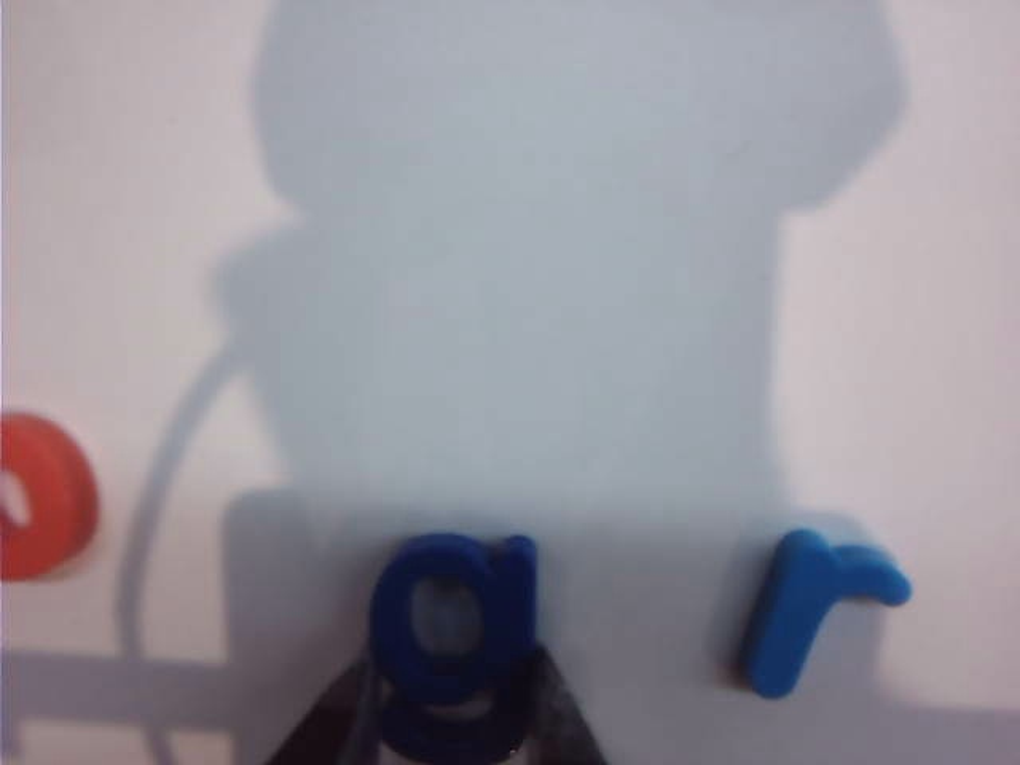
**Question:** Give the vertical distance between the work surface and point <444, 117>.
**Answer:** 0.0 cm

